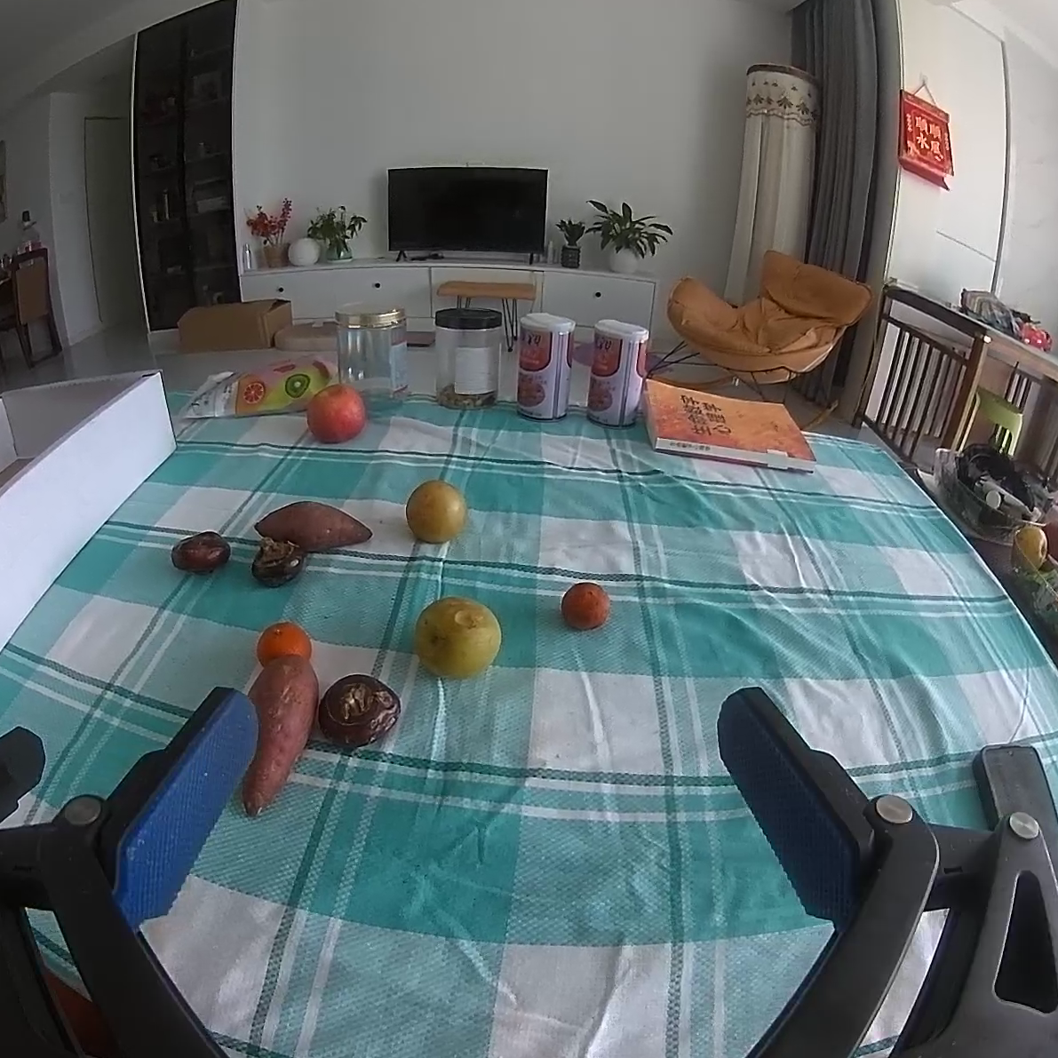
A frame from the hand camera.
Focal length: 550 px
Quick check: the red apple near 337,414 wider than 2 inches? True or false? True
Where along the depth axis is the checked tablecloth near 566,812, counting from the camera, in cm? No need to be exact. The camera is 25 centimetres from the checked tablecloth near 566,812.
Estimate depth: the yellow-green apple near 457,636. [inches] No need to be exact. Estimated at 12 inches.
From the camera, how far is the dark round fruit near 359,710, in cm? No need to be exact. About 28 centimetres.
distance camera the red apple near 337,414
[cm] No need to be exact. It's 57 centimetres away.
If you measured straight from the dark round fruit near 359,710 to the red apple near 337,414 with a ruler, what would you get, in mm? approx 377 millimetres
